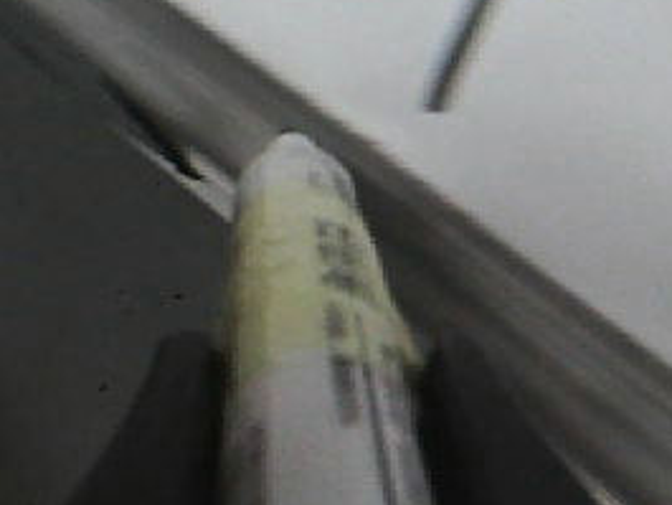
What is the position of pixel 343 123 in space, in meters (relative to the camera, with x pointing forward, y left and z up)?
(0.198, -0.001, 0.021)

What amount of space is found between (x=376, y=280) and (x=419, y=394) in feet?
0.058

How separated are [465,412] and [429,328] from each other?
9.2 centimetres

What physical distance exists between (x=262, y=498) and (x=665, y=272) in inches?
3.88

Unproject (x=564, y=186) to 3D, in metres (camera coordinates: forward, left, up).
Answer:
(0.178, -0.033, 0.009)

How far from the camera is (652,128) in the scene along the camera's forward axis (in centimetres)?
16.7

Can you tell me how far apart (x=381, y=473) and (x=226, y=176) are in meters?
0.122

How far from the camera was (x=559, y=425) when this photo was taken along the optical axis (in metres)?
0.184

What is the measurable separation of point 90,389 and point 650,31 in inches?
42.04

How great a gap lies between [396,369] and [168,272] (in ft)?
3.644

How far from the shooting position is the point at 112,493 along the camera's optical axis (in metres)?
0.088

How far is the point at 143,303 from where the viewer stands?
3.938 feet

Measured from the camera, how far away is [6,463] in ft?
3.856

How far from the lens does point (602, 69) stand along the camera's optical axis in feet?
0.555

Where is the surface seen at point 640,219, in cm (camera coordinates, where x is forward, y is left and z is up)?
(17.2, -4.2, 0.5)

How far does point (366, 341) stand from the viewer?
106 millimetres

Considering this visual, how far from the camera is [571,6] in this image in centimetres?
16.9

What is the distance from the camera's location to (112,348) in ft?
3.910
